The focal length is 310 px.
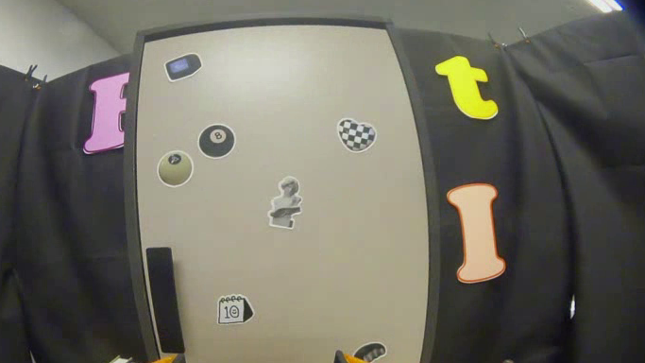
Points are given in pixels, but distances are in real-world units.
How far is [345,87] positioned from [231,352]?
0.404 m

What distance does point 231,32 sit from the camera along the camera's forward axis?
0.381m

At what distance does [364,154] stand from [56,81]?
127.7 centimetres

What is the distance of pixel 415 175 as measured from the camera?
37.8cm

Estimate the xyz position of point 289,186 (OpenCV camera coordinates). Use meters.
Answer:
(-0.037, 0.006, 0.350)

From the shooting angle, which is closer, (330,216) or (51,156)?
(330,216)

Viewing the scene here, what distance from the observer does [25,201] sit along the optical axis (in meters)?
0.710

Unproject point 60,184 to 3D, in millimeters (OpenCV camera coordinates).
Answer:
(-842, -35, 755)

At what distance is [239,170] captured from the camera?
344 mm

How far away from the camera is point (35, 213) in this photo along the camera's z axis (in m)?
0.709

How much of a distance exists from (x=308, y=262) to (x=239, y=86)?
10.21 inches

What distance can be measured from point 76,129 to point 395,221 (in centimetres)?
103.6

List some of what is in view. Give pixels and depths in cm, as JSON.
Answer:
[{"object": "shut shoe cabinet", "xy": [283, 244], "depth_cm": 33.7}]

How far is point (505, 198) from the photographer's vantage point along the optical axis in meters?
0.854

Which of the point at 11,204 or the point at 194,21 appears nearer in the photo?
the point at 194,21

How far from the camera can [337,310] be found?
1.096 ft

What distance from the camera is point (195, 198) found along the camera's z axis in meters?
0.330
